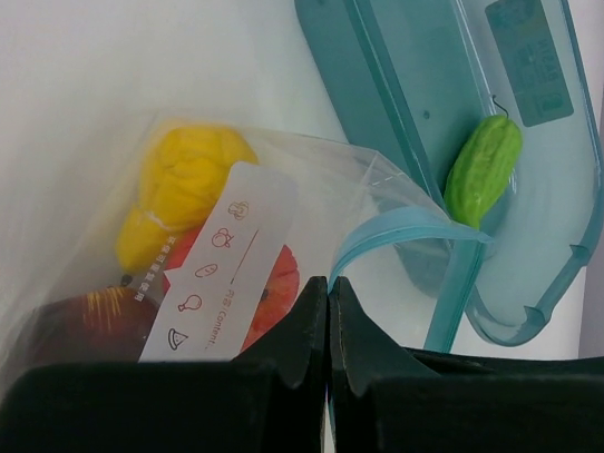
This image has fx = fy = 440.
Query: distance from camera to the point at 12,78 in cm? A rough figure will do.
Result: The range from the camera to the point at 12,78 is 22 centimeters.
Query: From this vantage point, how far off is the point at 216,275 in cm? A rough figure will do.
Result: The depth of the point at 216,275 is 17 centimeters.
Query: Depth to the point at 587,49, please. Use cm. A rough figure will do.
Result: The distance between the lens and the point at 587,49 is 58 centimeters.
Query: From the camera, how far is the point at 162,163 in cm? A rough figure will do.
Result: The point at 162,163 is at a depth of 21 centimeters.
Query: Find the depth of the point at 89,288. Use cm. A rough figure will do.
Result: The point at 89,288 appears at a camera distance of 24 centimeters.
